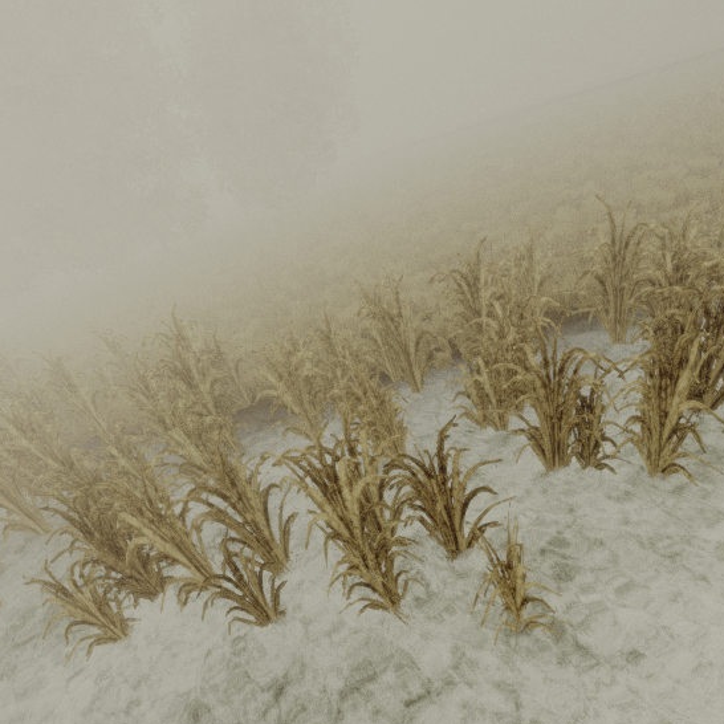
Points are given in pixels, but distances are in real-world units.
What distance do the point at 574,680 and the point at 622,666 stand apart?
1.24 ft

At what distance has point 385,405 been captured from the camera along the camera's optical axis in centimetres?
500

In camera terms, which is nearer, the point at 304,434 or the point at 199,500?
the point at 199,500

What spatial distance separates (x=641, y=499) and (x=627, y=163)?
12024mm

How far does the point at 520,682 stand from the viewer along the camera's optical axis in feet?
10.4

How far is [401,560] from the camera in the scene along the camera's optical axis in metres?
4.33

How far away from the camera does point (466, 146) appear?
30.7 m

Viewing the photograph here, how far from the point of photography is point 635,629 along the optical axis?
3239 mm

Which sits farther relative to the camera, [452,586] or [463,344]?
[463,344]

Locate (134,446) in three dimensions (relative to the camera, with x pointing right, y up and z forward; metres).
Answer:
(-2.99, -1.12, 5.63)

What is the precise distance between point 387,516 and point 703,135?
539 inches

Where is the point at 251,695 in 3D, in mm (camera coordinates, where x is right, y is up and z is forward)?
(-978, -2961, 3654)

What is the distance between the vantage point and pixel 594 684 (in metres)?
3.03

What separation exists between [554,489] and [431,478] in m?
1.89

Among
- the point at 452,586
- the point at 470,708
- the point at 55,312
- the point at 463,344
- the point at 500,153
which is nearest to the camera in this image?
the point at 470,708

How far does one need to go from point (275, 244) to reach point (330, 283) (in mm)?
9719

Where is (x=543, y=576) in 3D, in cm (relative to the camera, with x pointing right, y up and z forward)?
(167, -197, 378)

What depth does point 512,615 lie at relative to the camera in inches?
132

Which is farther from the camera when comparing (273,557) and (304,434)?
(304,434)

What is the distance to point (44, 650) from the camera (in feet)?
15.5

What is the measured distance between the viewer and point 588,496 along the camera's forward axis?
431 cm

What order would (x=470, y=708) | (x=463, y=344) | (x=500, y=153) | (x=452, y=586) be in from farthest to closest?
1. (x=500, y=153)
2. (x=463, y=344)
3. (x=452, y=586)
4. (x=470, y=708)

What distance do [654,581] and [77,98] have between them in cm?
2977
